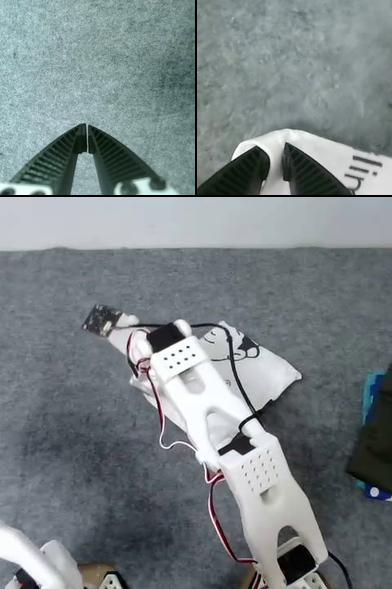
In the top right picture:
The estimated distance from pixel (331, 89) to the white shirt at (368, 181) is 6 cm.
Pixel (305, 135) and pixel (306, 189) differ in depth, and the closer of them is pixel (306, 189).
From the lens, the white shirt at (368, 181) is about 15 cm away.
